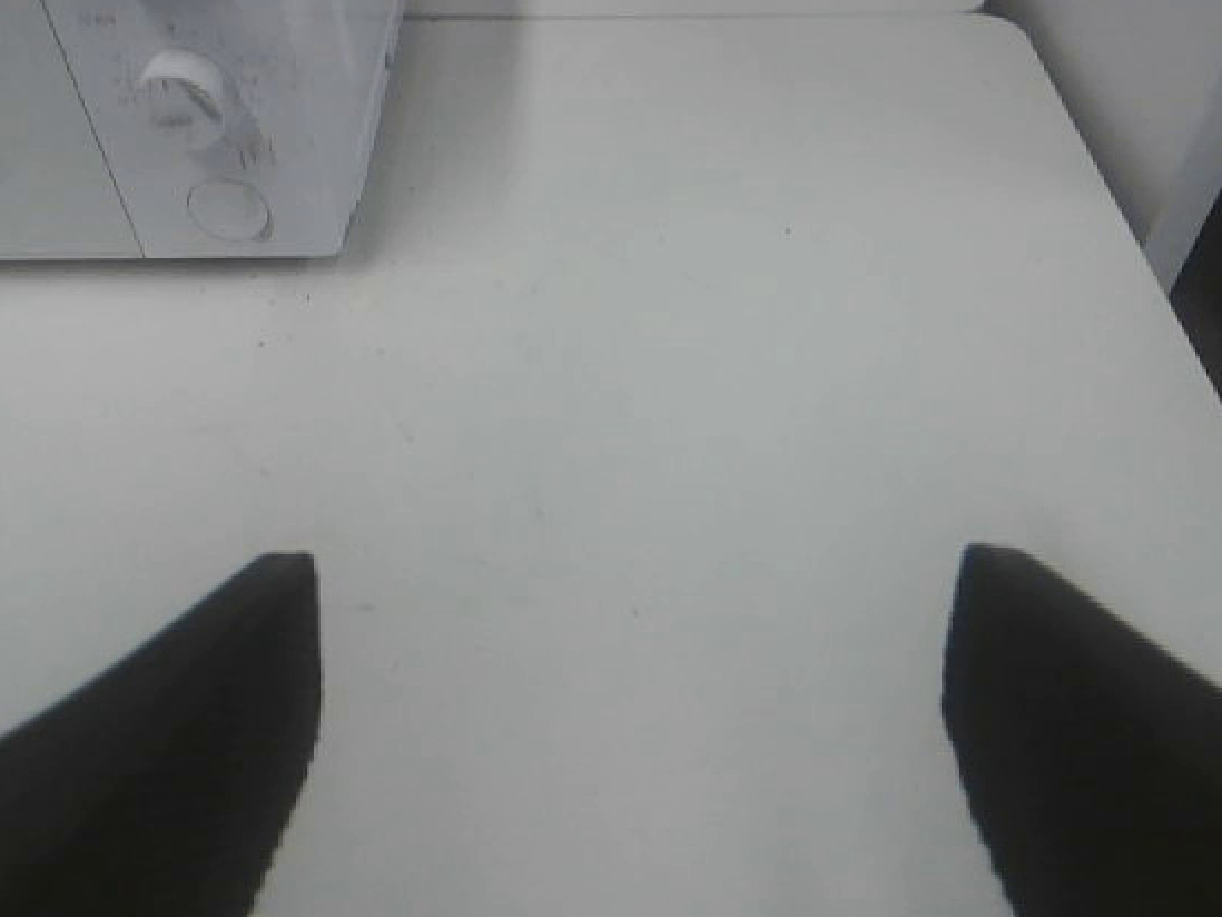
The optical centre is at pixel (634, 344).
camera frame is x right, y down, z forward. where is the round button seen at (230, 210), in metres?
(-0.184, -0.060, 0.510)
